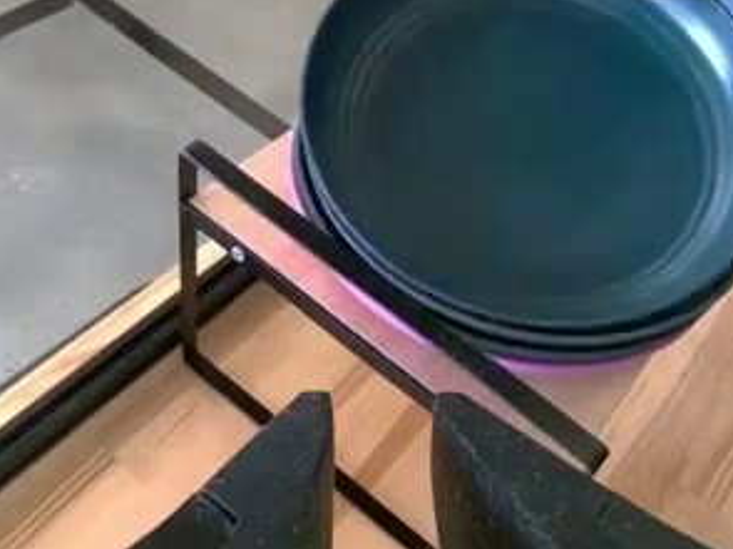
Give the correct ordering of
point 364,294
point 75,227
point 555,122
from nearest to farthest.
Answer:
point 364,294
point 555,122
point 75,227

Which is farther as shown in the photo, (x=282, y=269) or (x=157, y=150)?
(x=157, y=150)

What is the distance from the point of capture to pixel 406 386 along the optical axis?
12.87 inches

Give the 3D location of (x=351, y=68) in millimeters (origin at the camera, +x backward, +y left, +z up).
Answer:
(-365, 7, 93)

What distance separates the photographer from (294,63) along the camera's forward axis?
205.9cm

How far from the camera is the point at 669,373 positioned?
21.39 inches

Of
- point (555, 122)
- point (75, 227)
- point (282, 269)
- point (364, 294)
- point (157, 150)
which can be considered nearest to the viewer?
point (364, 294)

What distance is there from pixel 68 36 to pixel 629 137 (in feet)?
6.183

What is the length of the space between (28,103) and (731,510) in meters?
1.711

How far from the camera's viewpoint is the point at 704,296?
319 mm

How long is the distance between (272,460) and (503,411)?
0.222 metres

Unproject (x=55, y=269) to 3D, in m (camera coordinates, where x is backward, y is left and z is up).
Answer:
(-1.518, 0.600, 0.010)

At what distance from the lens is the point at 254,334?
49.7 centimetres

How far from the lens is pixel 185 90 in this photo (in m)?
1.916

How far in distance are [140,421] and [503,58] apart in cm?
27.2

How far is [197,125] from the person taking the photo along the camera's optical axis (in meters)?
1.842

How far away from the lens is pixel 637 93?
1.259ft

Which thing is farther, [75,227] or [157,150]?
[157,150]

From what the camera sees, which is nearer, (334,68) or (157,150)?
(334,68)

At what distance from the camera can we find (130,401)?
1.480 feet

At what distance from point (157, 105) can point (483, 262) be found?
1668 mm

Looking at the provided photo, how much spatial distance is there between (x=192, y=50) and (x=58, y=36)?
1.084ft

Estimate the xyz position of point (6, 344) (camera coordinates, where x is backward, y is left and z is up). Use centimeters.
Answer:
(-139.7, 64.4, -12.4)
